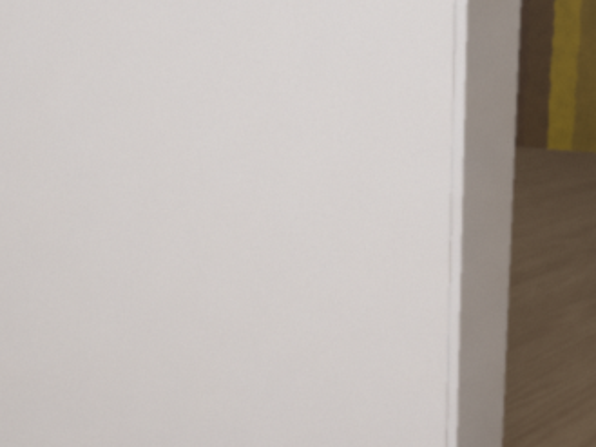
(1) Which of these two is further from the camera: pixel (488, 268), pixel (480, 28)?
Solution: Pixel (488, 268).
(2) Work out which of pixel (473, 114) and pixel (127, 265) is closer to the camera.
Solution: Pixel (473, 114).
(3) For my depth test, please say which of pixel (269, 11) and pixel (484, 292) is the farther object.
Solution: Pixel (484, 292).
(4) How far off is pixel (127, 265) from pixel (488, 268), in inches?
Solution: Roughly 6.5 in.
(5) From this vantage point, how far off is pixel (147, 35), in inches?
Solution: Roughly 12.2 in.
